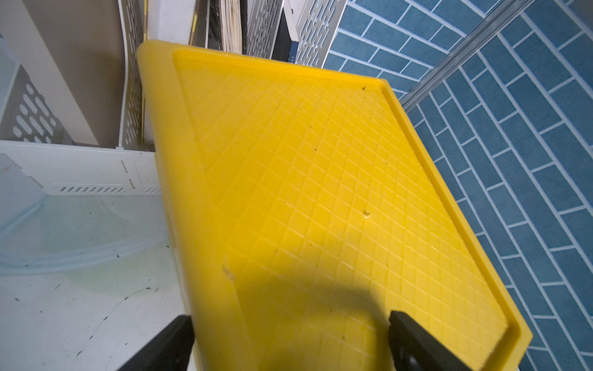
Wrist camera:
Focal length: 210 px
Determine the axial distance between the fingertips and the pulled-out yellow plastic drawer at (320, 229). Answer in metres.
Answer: 0.019 metres.
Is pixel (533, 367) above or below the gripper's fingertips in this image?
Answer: Below.
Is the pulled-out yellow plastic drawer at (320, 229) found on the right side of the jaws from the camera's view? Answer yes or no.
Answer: Yes.
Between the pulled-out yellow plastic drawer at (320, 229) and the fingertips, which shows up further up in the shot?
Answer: The pulled-out yellow plastic drawer at (320, 229).
